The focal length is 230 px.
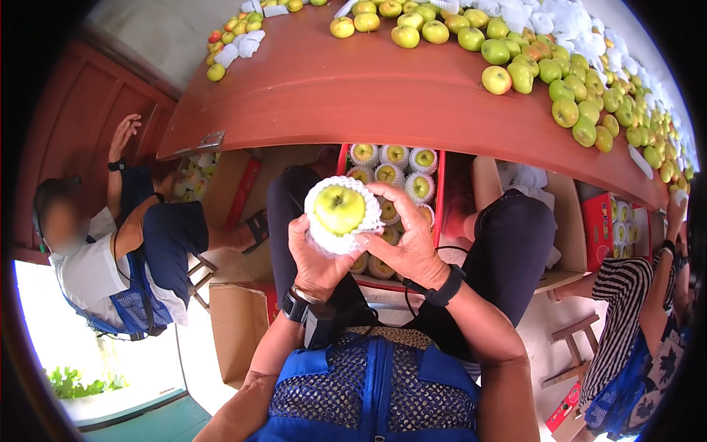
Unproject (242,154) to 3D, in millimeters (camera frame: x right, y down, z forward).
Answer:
(-448, -280, 742)

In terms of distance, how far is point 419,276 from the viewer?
0.880 feet

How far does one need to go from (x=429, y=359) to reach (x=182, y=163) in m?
1.07

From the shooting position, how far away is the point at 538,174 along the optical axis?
1.790 ft

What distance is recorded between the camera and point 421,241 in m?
0.26

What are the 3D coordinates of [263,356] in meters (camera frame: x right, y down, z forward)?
(-0.148, 0.195, 0.283)

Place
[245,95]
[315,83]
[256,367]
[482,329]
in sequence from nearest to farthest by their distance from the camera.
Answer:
[482,329] < [256,367] < [315,83] < [245,95]

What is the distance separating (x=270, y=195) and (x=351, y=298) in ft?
0.85

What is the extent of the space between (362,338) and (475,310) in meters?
0.18

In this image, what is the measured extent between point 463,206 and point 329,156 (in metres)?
0.48

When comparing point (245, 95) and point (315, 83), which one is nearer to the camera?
point (315, 83)

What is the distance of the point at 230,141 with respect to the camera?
471 mm

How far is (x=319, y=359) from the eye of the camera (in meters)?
0.23

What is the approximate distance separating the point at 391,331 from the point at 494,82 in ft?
1.61

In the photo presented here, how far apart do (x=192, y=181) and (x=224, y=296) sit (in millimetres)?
438

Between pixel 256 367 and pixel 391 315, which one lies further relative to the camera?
pixel 391 315

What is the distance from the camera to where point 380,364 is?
0.701 ft

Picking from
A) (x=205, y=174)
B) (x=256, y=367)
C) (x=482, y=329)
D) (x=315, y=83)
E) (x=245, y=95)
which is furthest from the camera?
(x=205, y=174)

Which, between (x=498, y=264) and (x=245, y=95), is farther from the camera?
(x=245, y=95)

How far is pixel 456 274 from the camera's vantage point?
268 mm

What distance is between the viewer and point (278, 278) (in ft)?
1.36

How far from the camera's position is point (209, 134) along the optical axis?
481 millimetres

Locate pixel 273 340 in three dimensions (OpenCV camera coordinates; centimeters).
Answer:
(-12.8, 16.5, 28.6)
